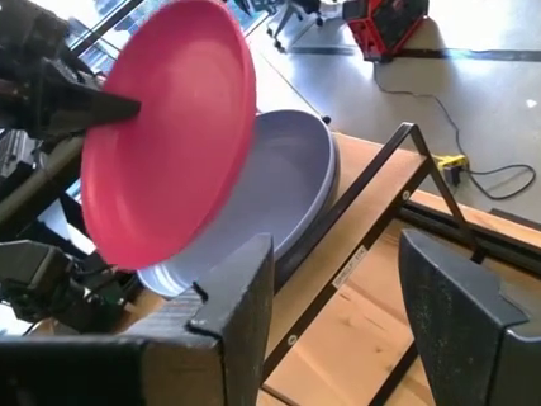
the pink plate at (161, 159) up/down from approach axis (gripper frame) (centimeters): 4.7 down
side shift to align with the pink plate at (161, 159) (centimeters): 12.2 to the left
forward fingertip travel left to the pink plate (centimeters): 22.2
